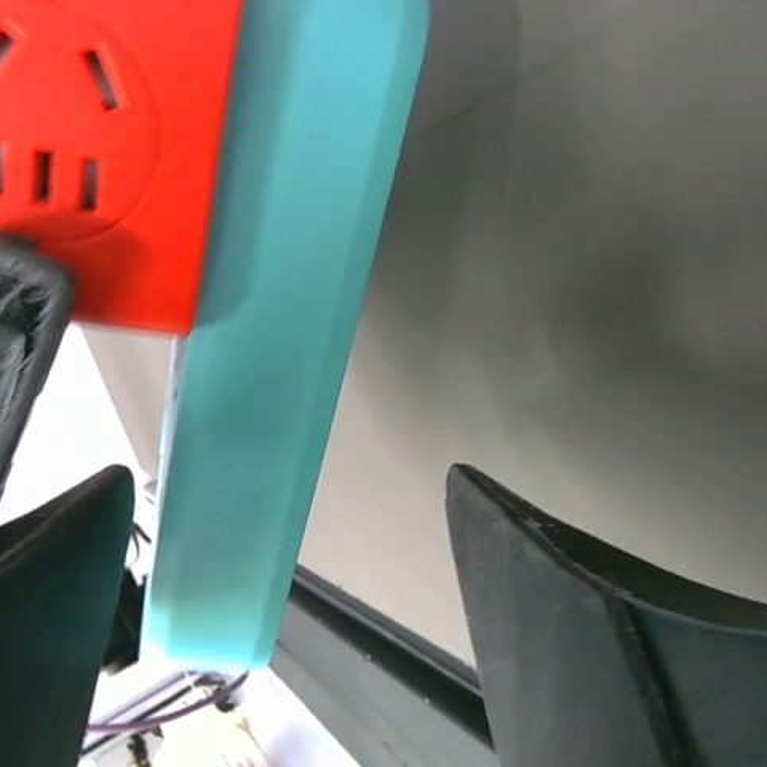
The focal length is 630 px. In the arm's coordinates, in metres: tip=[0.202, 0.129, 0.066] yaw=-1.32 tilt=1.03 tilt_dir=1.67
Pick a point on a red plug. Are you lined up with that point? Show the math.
Red plug: pixel (35, 144)
Spot straight below the gripper: (471, 389)
Offset right in the image ≈ -0.008 m
Offset up in the image ≈ 0.083 m
Image right, in the arm's axes = (cos(yaw), sin(yaw)) = (cos(-1.32), sin(-1.32)) = (0.248, -0.969)
Image up, in the arm's axes = (-sin(yaw), cos(yaw)) = (0.969, 0.248)
Move = offset right × image right + offset up × image up = -0.008 × (0.248, -0.969) + 0.083 × (0.969, 0.248) = (0.078, 0.028) m
Goal = tip + move = (0.202, 0.129) + (0.078, 0.028) = (0.280, 0.157) m
Length of the move = √(0.078² + 0.028²) = 0.083 m
Lined up (within 0.02 m)? 0.083 ≥ 0.02, so no
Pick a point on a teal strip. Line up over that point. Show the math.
Teal strip: pixel (275, 353)
Spot straight below the gripper: (471, 389)
Offset right in the image ≈ 0.008 m (as if seen from straight overhead; perspective puts the point's pixel left of the landing spot)
Offset up in the image ≈ 0.046 m
Image right, in the arm's axes = (cos(yaw), sin(yaw)) = (cos(-1.32), sin(-1.32)) = (0.248, -0.969)
Image up, in the arm's axes = (-sin(yaw), cos(yaw)) = (0.969, 0.248)
Move = offset right × image right + offset up × image up = 0.008 × (0.248, -0.969) + 0.046 × (0.969, 0.248) = (0.047, 0.004) m
Goal = tip + move = (0.202, 0.129) + (0.047, 0.004) = (0.249, 0.133) m
Length of the move = √(0.047² + 0.004²) = 0.047 m
Lined up before the move (within 0.02 m)? 0.047 ≥ 0.02, so no
